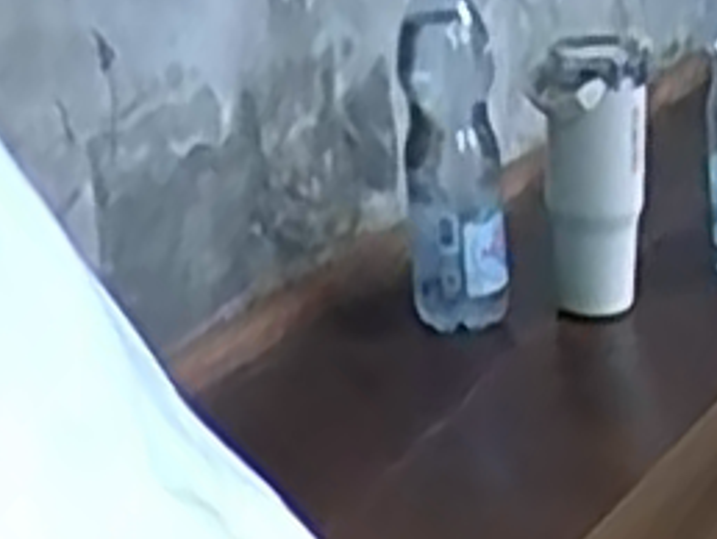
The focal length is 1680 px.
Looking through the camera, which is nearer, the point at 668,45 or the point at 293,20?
the point at 293,20

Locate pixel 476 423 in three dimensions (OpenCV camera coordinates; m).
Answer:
(0.114, 0.148, 1.614)

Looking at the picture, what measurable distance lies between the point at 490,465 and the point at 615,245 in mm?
245

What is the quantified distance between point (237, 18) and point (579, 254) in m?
0.378

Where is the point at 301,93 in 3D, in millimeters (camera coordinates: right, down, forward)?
(-53, -168, 1642)

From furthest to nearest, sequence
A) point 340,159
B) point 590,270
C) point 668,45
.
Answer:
point 668,45
point 340,159
point 590,270

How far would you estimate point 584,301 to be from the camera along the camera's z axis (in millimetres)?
1539

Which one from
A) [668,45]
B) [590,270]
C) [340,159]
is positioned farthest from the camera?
[668,45]

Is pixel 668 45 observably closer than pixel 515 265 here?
No

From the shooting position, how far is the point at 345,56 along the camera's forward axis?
1679 mm

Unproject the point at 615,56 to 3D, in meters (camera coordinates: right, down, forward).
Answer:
(0.236, -0.195, 1.547)

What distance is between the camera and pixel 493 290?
5.236 feet

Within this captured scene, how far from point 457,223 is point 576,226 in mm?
111

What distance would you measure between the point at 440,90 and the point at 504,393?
0.292 meters

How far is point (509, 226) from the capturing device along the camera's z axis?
1604 mm

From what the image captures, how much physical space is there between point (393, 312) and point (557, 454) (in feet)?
0.841

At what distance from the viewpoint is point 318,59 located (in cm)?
166.1

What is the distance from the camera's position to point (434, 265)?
5.281ft

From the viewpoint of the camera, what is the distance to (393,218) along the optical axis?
1.729 m

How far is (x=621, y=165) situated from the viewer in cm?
154.6

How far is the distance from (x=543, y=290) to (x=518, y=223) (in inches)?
2.94

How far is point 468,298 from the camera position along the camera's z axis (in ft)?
5.185
